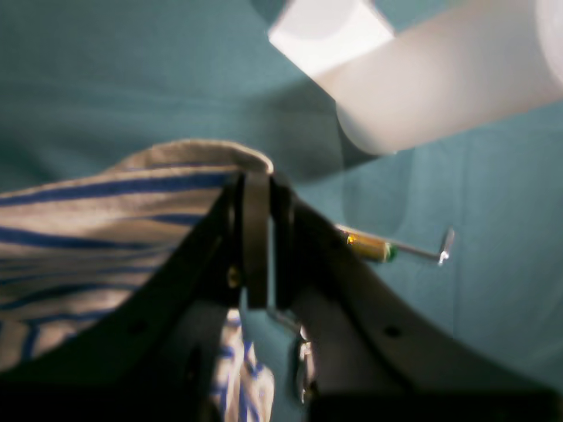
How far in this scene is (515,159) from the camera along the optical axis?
0.34 meters

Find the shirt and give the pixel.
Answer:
[65,234]

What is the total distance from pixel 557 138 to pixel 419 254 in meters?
0.23

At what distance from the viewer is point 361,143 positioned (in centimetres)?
25.5

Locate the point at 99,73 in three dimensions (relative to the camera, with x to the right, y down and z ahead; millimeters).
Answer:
(-107, -81, 182)

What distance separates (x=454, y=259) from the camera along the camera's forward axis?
31.5 centimetres

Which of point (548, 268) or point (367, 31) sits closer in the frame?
point (367, 31)

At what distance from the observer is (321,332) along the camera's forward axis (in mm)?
80

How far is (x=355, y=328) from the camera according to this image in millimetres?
61

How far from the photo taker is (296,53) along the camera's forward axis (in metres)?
0.23

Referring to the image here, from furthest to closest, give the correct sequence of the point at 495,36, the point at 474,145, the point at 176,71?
1. the point at 474,145
2. the point at 176,71
3. the point at 495,36

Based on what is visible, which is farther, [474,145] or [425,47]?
[474,145]

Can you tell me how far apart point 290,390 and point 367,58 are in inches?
9.83

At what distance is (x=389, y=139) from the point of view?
0.23 metres

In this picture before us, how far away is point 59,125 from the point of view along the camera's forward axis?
176 millimetres

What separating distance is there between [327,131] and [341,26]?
81 millimetres

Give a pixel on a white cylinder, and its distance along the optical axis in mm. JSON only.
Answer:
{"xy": [453, 77], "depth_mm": 172}

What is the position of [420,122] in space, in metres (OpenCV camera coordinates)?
(0.087, -0.055, 0.205)
